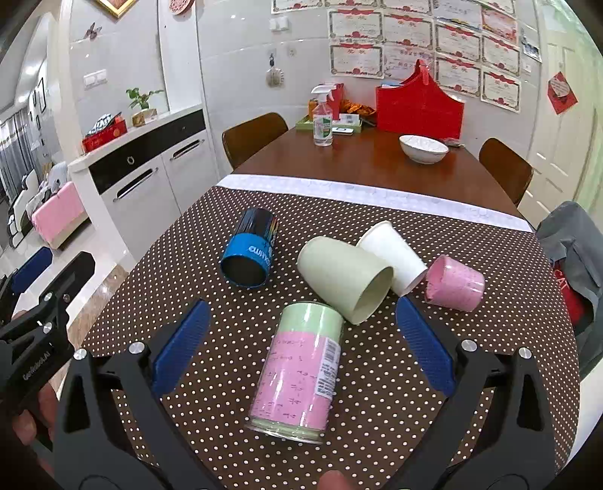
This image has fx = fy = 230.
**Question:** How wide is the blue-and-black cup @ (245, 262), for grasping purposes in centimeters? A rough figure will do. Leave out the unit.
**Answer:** 6

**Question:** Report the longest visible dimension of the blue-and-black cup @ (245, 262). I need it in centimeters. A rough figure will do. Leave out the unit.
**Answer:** 12

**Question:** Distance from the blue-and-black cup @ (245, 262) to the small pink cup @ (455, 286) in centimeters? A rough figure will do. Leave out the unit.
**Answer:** 27

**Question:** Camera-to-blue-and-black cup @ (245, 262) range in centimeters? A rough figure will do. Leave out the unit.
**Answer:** 31

